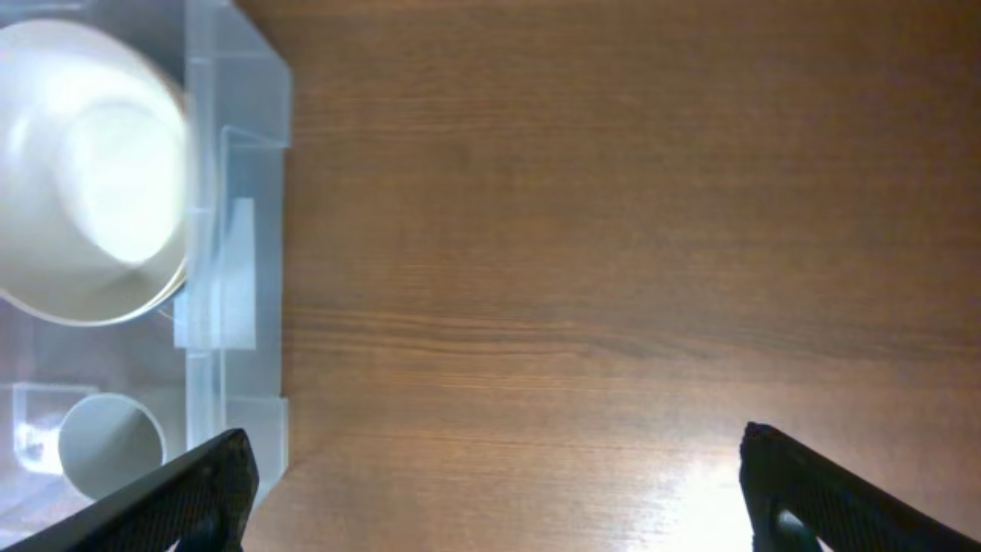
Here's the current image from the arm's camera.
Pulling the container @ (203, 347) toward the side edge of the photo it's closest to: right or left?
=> left
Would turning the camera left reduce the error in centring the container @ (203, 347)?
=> yes
